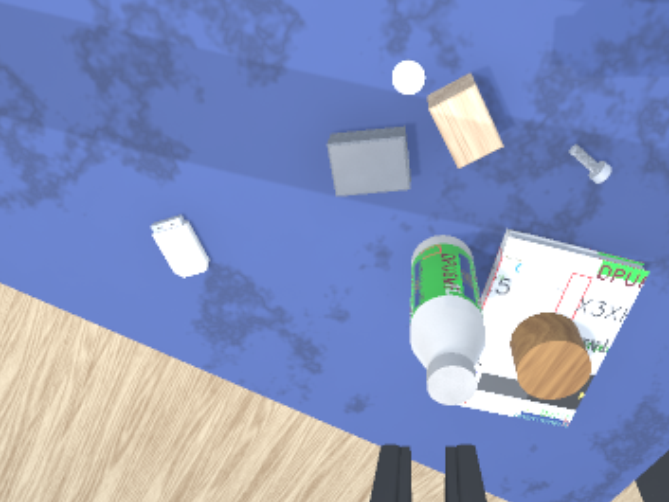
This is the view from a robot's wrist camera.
Input: the camera and the book at pixel (548, 288) less than 310 millimetres apart?
Output: no
Input: What's the z-distance of the surface at (247, 423) from the camera? (in mm) Roughly is fine. Number only.
Output: 1492
Input: Which object, the surface at (31, 182) or the coin at pixel (408, 76), has more distance to the camera?
Output: surface at (31, 182)
Input: please estimate depth for the plug at pixel (180, 247)
(in mm) Roughly is fine. Number only.
Output: 497
Input: The book at pixel (548, 288) to the block at pixel (463, 122), how far? (in mm) Roughly is fine. Number only.
Output: 161
Input: Please tell me the depth of the block at pixel (463, 122) as seen from the camera. (in mm) Roughly is fine. Number only.
Output: 396
Input: Is the surface at (69, 324) less than 610 millimetres from the camera?
Output: no
